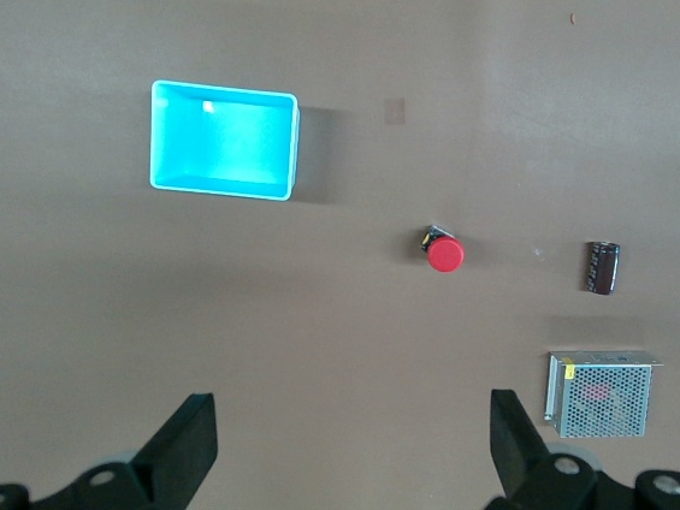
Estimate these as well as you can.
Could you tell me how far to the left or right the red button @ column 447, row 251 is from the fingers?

Right: 7.6 centimeters

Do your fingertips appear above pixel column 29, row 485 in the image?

Yes

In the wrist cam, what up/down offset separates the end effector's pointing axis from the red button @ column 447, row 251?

Up: 0.5 centimeters

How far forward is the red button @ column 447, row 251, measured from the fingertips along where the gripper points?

33.8 centimeters

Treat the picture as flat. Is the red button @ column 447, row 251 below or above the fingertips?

Above

